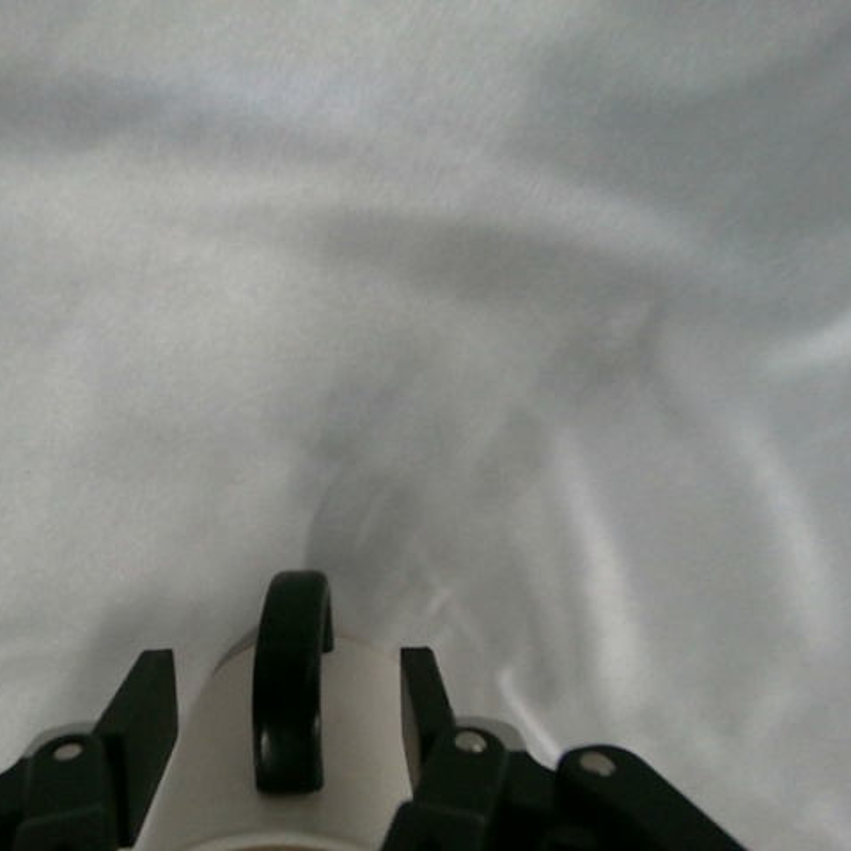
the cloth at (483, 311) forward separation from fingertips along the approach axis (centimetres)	4
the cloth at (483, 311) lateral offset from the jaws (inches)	right 2
